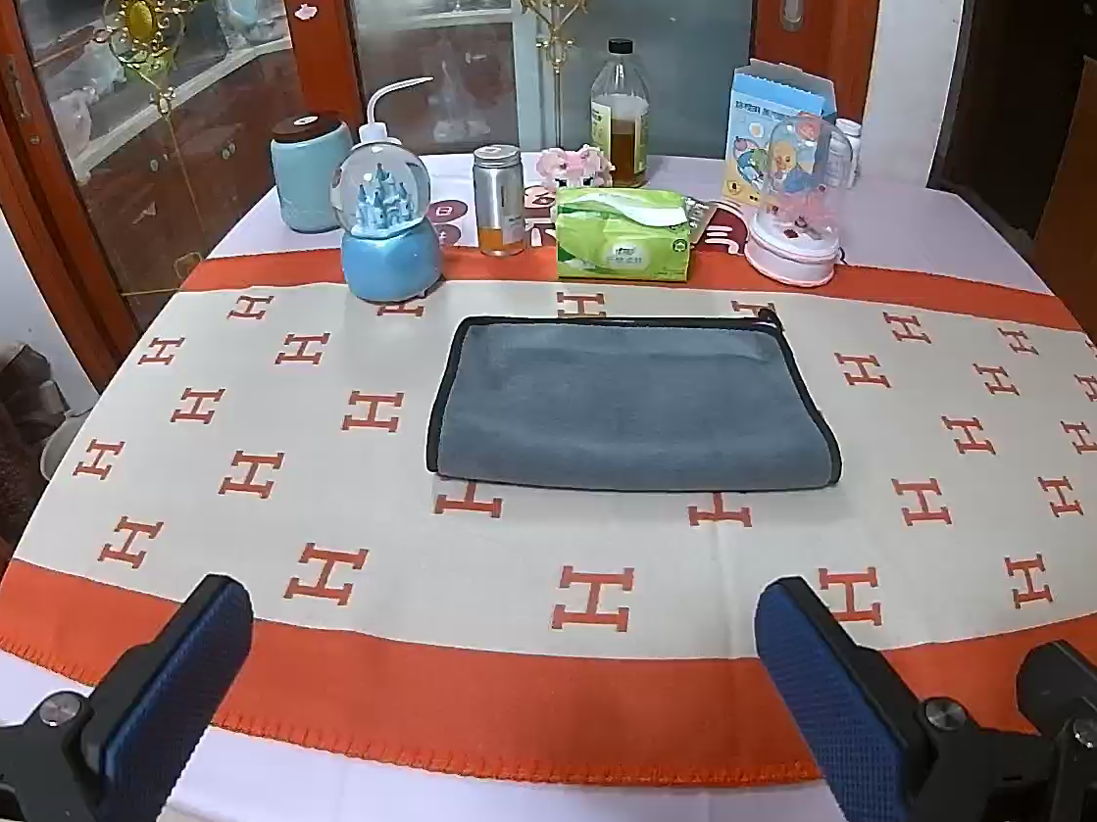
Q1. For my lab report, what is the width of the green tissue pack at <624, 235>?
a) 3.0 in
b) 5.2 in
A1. b

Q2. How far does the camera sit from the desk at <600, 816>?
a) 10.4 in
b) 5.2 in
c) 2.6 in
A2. a

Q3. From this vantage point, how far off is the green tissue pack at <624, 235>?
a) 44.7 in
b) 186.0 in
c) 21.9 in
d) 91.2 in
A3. c

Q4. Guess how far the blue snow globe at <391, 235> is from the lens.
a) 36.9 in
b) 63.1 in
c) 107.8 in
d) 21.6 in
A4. d

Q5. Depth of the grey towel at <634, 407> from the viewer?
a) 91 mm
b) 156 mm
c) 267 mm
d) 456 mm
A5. d

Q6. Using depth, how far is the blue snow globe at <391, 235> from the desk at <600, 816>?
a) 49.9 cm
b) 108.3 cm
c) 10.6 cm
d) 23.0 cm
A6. a

